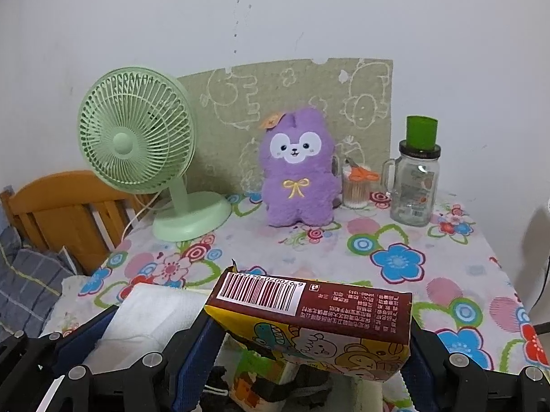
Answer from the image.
Question: Looking at a see-through print of this image from the printed side, is the green lid to the left or right of the purple plush?
Answer: right

Question: Could a hand that only just wraps around the purple plush manage to wrap around the green lid?
Answer: yes

Question: Would a sticker reading 'bigger of the pair' be misplaced if it went on the green lid rather than the purple plush?
Answer: yes

Question: If the camera focused exactly on the purple plush, would the yellow-brown cartoon tissue pack be blurred because it lies behind the focus or in front of the focus?
Answer: in front of the focus

Question: Where, right or left, would the green lid be in a left-right mirrored copy of the picture?
Answer: left

